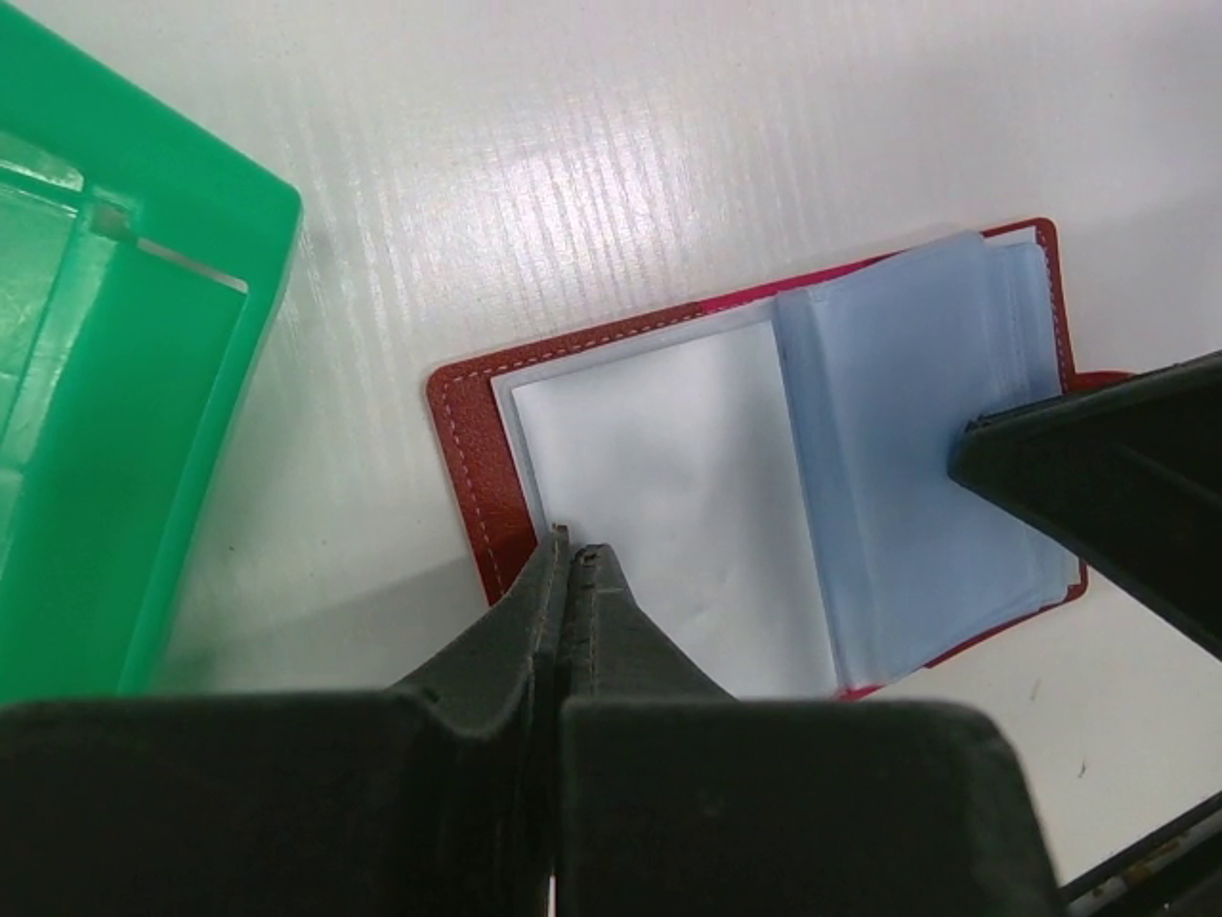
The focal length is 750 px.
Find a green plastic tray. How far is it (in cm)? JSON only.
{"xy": [146, 237], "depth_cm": 8.6}
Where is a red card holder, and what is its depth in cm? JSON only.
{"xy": [472, 438], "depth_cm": 14.6}
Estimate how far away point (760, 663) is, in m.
0.173
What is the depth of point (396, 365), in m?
0.140
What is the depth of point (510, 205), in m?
0.143
